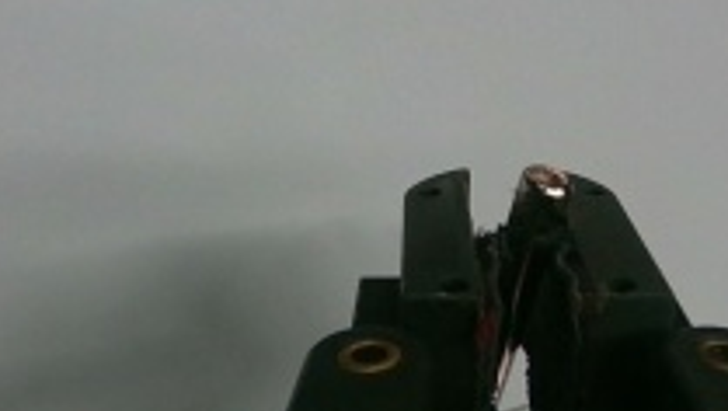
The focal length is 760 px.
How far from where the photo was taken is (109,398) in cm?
11.9

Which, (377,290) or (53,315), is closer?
(377,290)

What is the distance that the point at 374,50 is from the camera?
0.186 m

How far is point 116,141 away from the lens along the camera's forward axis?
14.5cm

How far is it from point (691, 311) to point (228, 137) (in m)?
0.115

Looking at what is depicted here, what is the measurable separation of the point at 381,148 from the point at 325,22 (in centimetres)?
3.8

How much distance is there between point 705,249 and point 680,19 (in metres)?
0.100

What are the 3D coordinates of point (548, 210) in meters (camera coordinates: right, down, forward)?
(0.024, 0.001, 0.096)

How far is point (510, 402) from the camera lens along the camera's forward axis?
0.135 metres

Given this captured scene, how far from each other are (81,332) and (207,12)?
0.263 ft

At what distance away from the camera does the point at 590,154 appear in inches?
7.67

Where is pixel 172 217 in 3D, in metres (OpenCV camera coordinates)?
(-0.034, 0.002, 0.141)

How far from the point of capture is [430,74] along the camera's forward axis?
18.8cm

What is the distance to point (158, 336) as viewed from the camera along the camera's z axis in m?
0.128

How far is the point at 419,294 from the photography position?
81mm

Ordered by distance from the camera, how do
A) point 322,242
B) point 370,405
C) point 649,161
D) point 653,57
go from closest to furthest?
point 370,405 < point 322,242 < point 649,161 < point 653,57
